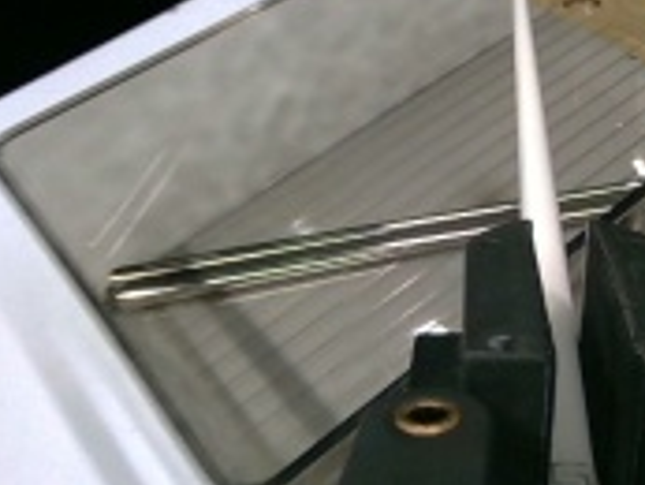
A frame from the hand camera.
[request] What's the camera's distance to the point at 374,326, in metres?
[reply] roughly 0.279 m
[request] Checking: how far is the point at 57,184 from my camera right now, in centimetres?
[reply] roughly 28.3 cm
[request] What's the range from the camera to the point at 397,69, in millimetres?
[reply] roughly 340 mm
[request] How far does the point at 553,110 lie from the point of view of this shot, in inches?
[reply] roughly 12.8 in
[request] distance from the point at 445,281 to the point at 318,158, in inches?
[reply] roughly 3.4 in
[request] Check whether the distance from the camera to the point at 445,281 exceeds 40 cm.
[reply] no
